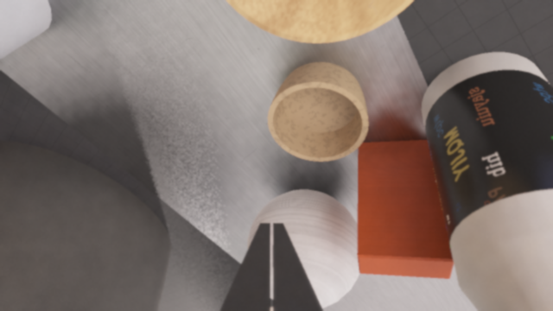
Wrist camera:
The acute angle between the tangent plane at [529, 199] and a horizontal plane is 90°.
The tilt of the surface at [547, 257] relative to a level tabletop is 63°.
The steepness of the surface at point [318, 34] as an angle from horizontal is 46°.
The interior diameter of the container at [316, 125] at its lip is 0.043 m.
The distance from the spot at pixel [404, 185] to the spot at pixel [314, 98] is 0.063 m.
